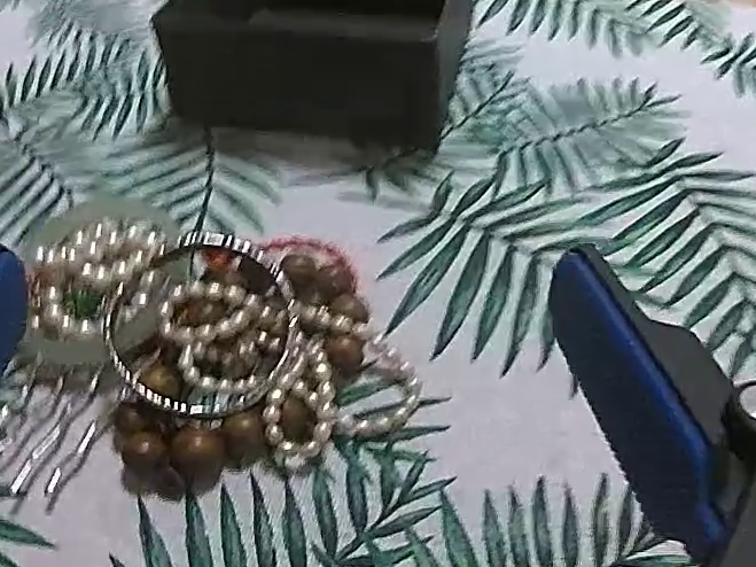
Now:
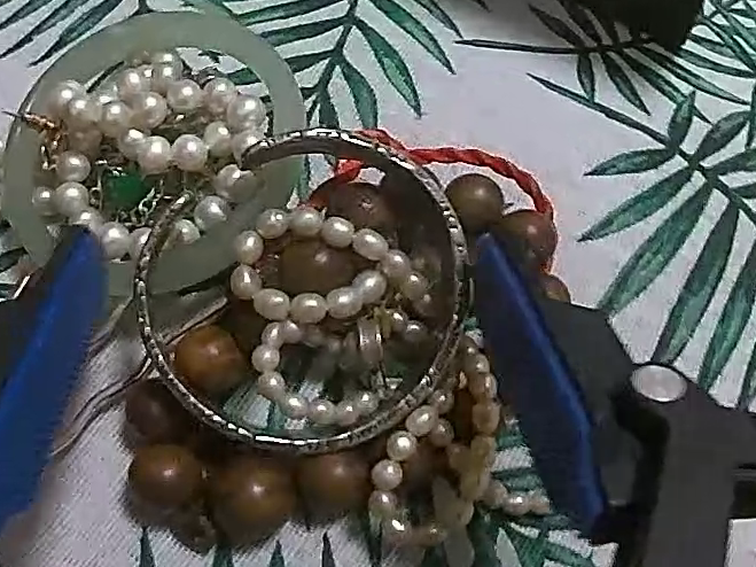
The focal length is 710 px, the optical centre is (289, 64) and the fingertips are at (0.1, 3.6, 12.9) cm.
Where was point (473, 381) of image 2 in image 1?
[311, 357]
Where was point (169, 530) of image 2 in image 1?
[154, 491]
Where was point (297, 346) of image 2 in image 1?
[205, 361]
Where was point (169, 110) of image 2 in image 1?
[104, 252]
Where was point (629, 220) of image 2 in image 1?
[410, 261]
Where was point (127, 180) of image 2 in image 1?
[87, 297]
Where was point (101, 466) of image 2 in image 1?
[104, 465]
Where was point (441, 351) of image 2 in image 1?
[287, 343]
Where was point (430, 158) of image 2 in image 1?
[266, 248]
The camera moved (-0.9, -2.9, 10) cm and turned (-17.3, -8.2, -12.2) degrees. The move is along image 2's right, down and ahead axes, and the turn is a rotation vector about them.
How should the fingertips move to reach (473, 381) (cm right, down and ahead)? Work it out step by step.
Same point in image 1: (311, 357)
Lens distortion: noticeable, but triangulation still works here
Without the rotation = (311, 357) rotated by (17.3, 8.2, 12.2) degrees = (372, 139)
Shift in y = 139 - 381 = -242 px
Pixels from centre = 139 - 64 = 75 px
Depth = (focal length * move down - pixels from centre * move ahead) / shift = (710 * (-2.9) - 75 * 10) / (-242) = (-2059 - 750) / (-242) = -2809 / (-242) = 11.6 cm
Right of the camera: about 3.3 cm
Down from the camera: about 5.7 cm
Offset = (right, down, depth) - fingertips = (3.3, 5.7, 11.6) - (0.1, 3.6, 12.9) = (3.2, 2.1, -1.3) cm
Would the fingertips close on that exact spot? maybe
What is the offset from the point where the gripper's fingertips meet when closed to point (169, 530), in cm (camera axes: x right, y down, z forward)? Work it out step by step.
Same point in image 1: (154, 491)
Lens distortion: noticeable, but triangulation still works here
Without the rotation = (154, 491) rotated by (17.3, 8.2, 12.2) degrees = (212, 211)
Shift in y = 211 - 530 = -319 px
Pixels from centre = 211 - 64 = 147 px
Depth = (focal length * move down - pixels from centre * move ahead) / shift = (710 * (-2.9) - 147 * 10) / (-319) = (-2059 - 1470) / (-319) = -3529 / (-319) = 11.1 cm
Right of the camera: about -2.3 cm
Down from the camera: about 8.8 cm
Offset = (right, down, depth) - fingertips = (-2.3, 8.8, 11.1) - (0.1, 3.6, 12.9) = (-2.4, 5.2, -1.8) cm
Would the fingertips close on that exact spot? no
